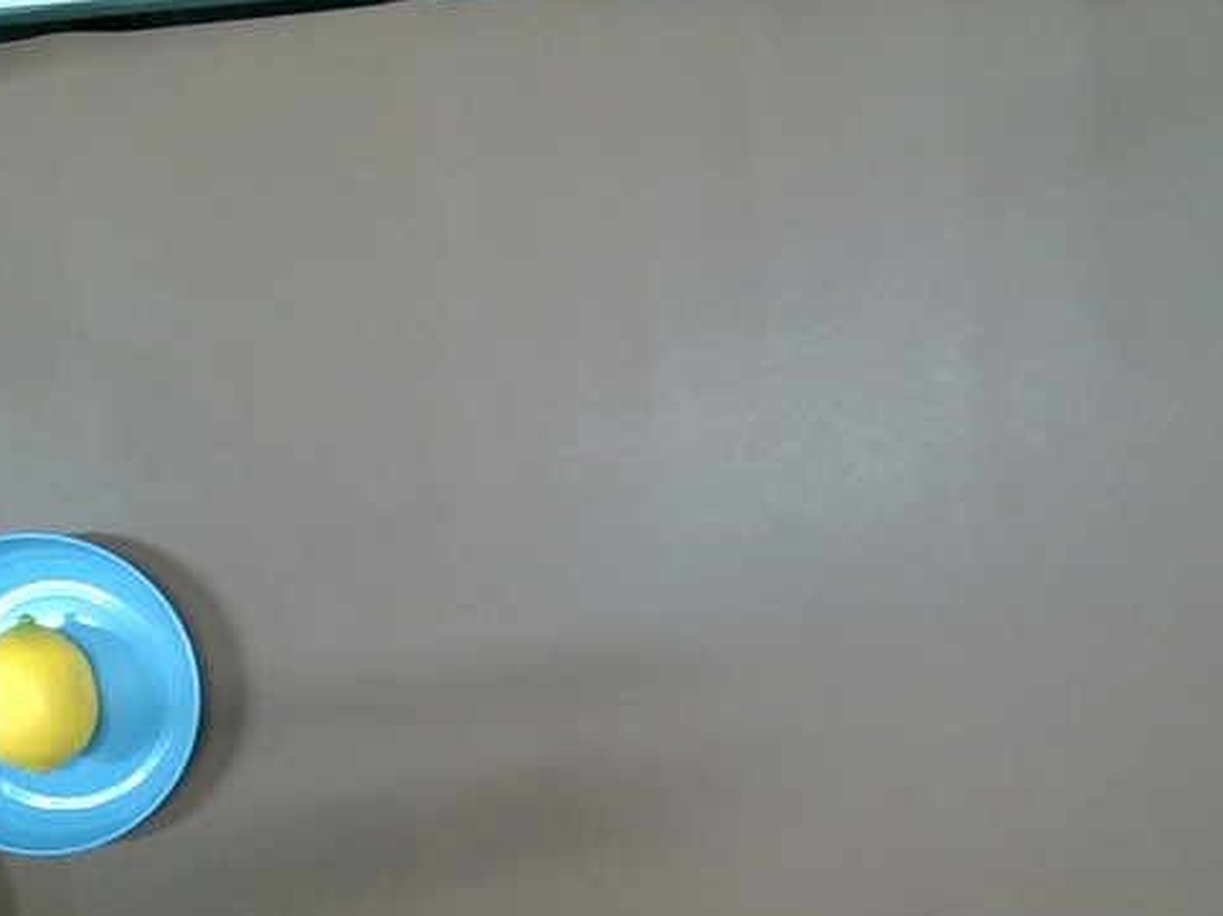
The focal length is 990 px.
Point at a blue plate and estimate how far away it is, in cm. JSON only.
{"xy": [69, 584], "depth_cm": 60.9}
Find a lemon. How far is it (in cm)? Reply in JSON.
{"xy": [31, 696], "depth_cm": 55.7}
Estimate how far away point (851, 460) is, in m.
0.608
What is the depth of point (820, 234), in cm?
60.1
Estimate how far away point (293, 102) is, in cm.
59.8
